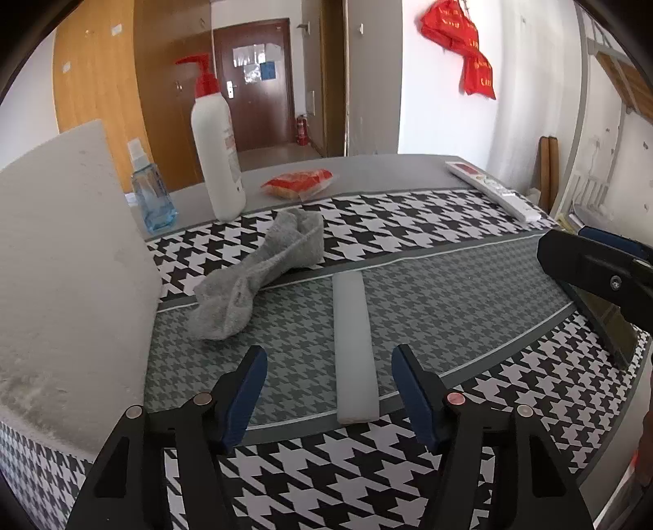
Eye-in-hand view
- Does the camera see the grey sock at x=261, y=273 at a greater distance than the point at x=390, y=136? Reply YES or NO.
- NO
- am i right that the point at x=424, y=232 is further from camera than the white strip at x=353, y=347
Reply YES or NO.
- YES
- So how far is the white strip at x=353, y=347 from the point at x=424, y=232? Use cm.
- About 15.3 centimeters
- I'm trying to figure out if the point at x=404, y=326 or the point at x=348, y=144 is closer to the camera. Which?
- The point at x=404, y=326
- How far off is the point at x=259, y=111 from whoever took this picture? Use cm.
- About 279.2 centimeters
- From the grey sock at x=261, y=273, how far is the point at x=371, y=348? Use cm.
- About 8.3 centimeters
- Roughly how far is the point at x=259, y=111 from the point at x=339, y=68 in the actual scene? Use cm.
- About 150.0 centimeters
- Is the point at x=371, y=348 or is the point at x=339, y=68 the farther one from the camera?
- The point at x=339, y=68
